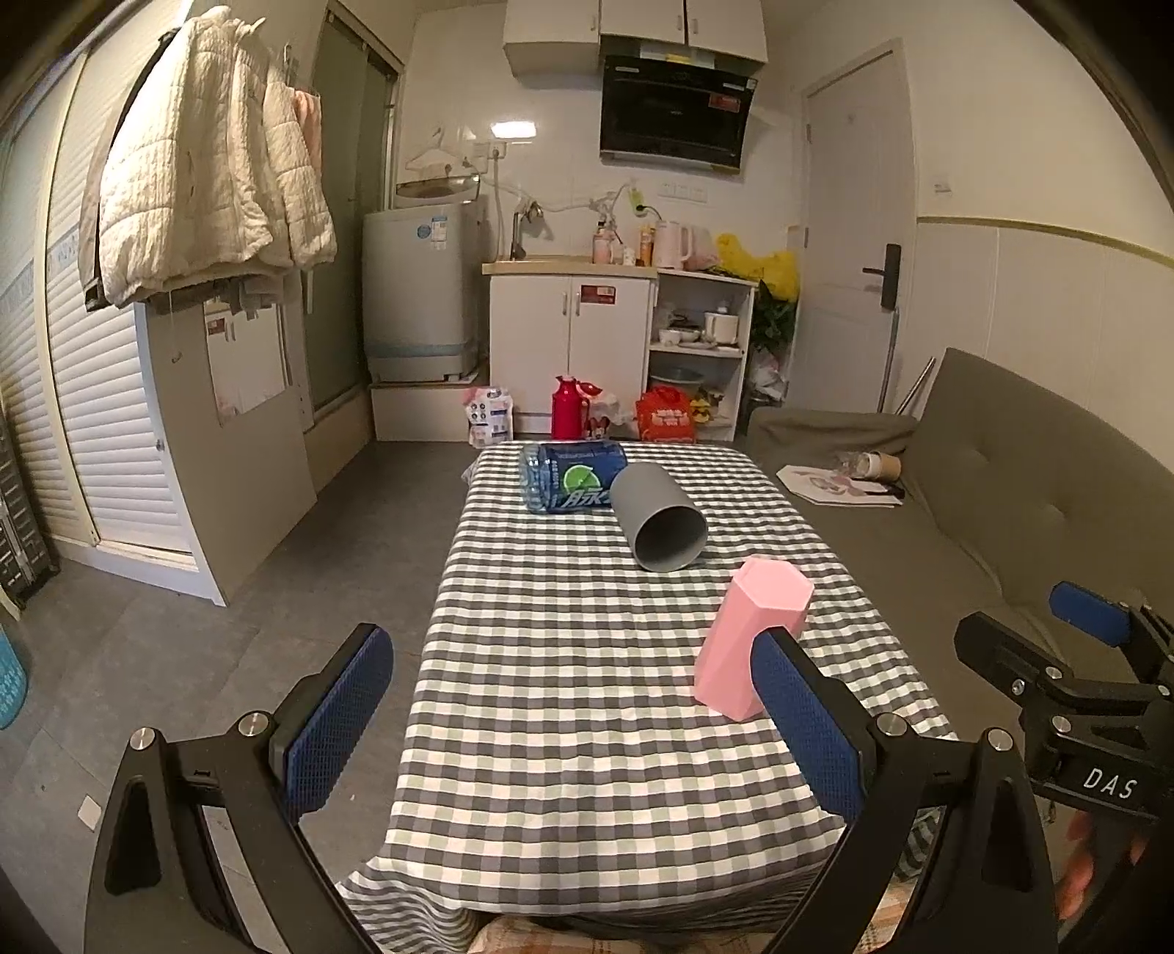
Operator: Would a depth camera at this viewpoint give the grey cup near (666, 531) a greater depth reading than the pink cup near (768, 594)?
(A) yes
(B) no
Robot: A
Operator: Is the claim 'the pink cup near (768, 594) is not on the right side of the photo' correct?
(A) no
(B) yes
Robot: A
